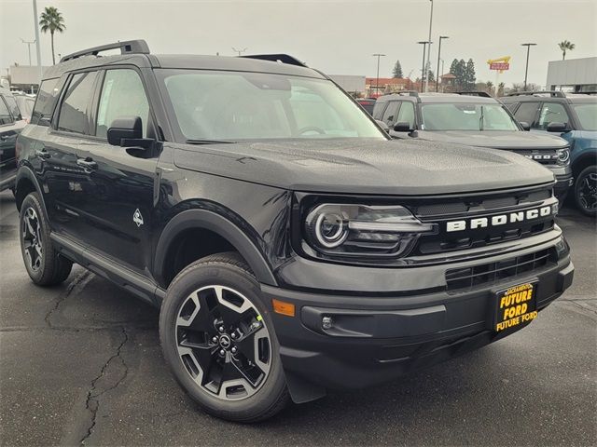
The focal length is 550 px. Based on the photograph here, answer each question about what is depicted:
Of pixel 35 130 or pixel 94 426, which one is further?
pixel 35 130

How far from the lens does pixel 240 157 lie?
2689 millimetres

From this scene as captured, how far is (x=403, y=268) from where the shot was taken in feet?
7.54

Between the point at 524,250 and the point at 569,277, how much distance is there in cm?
48

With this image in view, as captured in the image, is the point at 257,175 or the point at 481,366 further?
the point at 481,366

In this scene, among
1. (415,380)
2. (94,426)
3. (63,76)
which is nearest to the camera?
(94,426)

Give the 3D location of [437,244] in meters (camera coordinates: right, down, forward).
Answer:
(0.60, 0.09, 2.41)

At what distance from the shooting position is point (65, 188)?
414cm

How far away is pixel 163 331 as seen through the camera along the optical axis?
2914 millimetres

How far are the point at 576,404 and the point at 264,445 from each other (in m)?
1.72

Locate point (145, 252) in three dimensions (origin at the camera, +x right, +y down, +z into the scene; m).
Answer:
(-0.89, 0.17, 3.25)

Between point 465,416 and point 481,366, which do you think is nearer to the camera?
point 465,416

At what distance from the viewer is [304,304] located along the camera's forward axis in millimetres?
2283

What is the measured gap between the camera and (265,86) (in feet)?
12.4

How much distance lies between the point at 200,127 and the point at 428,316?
69.4 inches

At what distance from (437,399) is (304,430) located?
805mm

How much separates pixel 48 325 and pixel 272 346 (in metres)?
2.34

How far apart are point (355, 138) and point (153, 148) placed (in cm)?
137

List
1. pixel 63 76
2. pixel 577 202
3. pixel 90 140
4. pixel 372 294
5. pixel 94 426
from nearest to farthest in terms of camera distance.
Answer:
1. pixel 372 294
2. pixel 94 426
3. pixel 90 140
4. pixel 63 76
5. pixel 577 202

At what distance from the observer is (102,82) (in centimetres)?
397

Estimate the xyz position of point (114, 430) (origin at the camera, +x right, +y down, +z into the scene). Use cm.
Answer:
(-91, 102, 272)

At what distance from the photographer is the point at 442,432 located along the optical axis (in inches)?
107

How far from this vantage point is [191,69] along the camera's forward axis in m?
3.56
